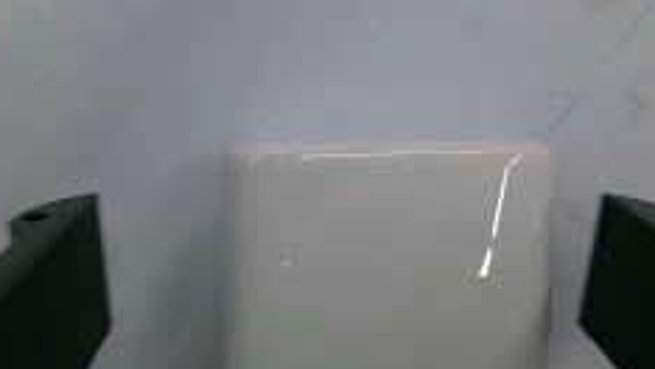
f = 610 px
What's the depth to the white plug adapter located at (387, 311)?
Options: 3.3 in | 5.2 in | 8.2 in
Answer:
3.3 in
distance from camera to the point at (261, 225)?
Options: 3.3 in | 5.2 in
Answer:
3.3 in
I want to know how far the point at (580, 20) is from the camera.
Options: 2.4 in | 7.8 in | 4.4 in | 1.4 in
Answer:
4.4 in
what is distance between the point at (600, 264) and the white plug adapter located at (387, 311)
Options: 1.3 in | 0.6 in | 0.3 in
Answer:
1.3 in
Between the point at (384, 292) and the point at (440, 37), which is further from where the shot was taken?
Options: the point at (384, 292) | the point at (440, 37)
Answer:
the point at (440, 37)
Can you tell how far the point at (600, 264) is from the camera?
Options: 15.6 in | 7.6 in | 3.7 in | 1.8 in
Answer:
3.7 in
